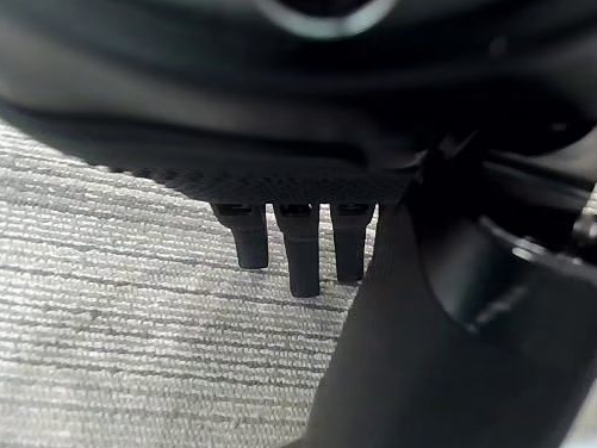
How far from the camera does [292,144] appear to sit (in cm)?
6.1

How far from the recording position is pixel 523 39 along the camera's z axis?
0.153ft

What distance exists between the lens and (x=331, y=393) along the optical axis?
0.071 meters

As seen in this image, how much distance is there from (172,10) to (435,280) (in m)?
0.051

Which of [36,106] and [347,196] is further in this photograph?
[347,196]

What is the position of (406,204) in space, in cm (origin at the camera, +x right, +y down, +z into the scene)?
(1.9, -0.3, 6.3)

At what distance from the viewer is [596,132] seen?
0.056m

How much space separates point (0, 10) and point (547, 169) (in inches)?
3.07

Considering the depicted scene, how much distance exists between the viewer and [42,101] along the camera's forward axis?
55mm

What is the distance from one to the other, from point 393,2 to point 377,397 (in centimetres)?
5.9

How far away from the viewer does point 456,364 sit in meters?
0.051

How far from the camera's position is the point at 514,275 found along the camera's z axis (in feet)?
0.156

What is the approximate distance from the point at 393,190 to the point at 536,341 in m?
0.037

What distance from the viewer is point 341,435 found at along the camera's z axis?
0.213ft

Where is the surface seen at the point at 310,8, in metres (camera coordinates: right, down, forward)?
(0.002, -0.027, 0.047)

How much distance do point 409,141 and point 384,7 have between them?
20 millimetres

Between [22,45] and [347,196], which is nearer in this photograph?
[22,45]

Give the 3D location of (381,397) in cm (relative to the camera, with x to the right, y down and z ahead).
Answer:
(1.4, 2.9, 5.8)

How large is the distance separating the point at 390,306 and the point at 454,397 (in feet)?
0.054

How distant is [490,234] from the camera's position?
5.0 centimetres

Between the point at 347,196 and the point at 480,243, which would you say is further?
the point at 347,196
